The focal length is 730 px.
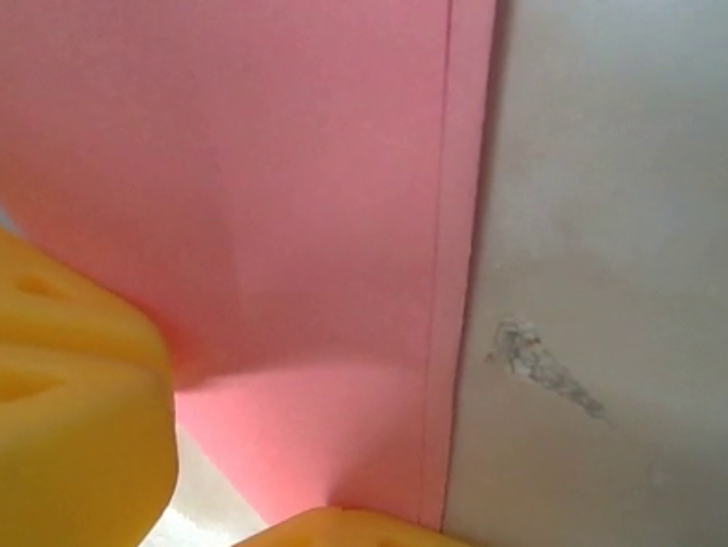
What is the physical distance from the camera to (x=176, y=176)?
0.081 metres

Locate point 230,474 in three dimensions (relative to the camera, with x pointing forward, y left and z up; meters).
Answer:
(0.097, 0.018, -0.027)

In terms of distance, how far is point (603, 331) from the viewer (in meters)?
0.061

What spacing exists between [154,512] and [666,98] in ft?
0.200

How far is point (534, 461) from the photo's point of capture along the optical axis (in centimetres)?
7.0

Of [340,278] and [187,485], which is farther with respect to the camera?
[187,485]

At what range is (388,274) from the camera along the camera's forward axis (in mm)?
71

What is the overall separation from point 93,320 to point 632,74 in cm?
5.6

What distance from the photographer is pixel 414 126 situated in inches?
2.51

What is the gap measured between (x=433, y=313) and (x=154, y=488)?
3.3 centimetres

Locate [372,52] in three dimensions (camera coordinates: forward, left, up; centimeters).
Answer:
(6.3, -0.1, 1.9)

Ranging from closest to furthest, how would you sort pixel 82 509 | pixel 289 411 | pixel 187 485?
1. pixel 82 509
2. pixel 289 411
3. pixel 187 485

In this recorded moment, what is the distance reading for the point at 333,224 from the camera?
73 millimetres

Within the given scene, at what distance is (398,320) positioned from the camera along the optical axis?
7.3 cm

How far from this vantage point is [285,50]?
0.224ft

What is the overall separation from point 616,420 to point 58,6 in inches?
2.87

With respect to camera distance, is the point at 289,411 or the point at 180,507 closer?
the point at 289,411

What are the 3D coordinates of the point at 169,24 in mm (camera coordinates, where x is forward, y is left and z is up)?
(74, 20, 26)

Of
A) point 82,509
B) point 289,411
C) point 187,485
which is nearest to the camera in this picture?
point 82,509

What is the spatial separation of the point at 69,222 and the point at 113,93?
1.9 centimetres

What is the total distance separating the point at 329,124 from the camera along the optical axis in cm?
6.9

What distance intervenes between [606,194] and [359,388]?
35 mm
